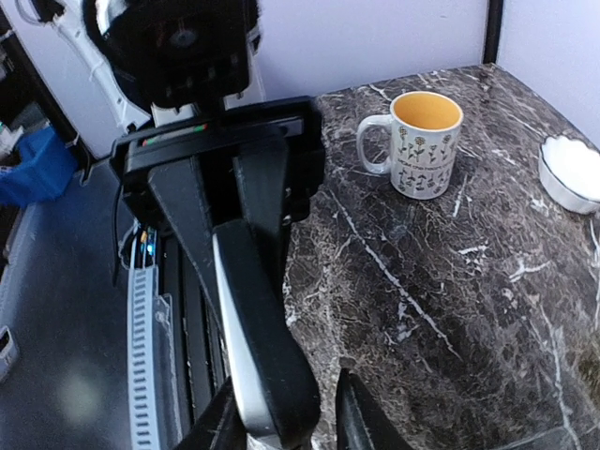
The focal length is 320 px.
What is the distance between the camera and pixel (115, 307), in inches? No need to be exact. approximately 15 in
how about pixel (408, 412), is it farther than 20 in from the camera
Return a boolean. false
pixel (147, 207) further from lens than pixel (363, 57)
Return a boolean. false
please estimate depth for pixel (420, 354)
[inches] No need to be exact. approximately 11 in
